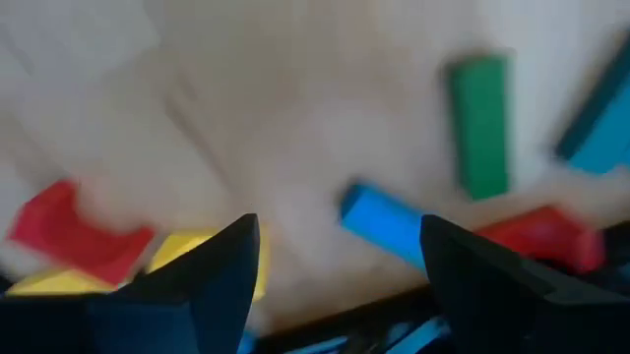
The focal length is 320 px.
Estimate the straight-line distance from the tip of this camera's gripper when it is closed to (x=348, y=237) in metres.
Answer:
0.100

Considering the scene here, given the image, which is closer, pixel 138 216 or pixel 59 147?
pixel 59 147

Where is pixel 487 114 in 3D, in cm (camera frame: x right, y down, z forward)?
(8.5, -3.0, 15.5)

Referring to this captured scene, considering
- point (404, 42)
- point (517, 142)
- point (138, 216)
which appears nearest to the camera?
point (404, 42)

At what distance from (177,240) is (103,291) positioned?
67 mm

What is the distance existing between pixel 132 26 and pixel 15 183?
12.7cm

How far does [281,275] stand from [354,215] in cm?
7.7

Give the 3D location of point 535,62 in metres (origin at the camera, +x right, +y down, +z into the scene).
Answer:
(0.110, -0.056, 0.156)

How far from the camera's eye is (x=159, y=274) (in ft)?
0.216

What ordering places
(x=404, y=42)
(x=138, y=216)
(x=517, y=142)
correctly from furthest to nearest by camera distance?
(x=138, y=216), (x=517, y=142), (x=404, y=42)

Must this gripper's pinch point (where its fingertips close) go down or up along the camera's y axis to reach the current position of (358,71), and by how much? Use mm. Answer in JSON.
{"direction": "up", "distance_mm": 70}

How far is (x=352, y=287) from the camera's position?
22.5cm

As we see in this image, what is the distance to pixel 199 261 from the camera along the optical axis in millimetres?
71

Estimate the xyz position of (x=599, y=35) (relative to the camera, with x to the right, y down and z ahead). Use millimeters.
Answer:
(136, -66, 150)

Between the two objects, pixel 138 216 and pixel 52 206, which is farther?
pixel 138 216

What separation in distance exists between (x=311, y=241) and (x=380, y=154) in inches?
2.85

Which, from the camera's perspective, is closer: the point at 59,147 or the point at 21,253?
the point at 59,147

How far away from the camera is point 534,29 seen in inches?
5.87

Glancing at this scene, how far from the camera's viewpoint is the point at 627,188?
187 mm

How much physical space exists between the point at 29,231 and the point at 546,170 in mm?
288

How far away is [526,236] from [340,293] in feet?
0.412

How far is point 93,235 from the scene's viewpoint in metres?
0.187

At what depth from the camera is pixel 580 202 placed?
192 millimetres

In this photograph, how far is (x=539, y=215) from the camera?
19.0cm

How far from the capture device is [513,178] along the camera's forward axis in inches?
7.28

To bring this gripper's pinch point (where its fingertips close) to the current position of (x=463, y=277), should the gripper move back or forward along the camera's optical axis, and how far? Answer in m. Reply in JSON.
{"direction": "back", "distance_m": 0.027}

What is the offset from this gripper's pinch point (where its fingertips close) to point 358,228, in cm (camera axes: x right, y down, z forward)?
(1.6, 1.2, 7.7)
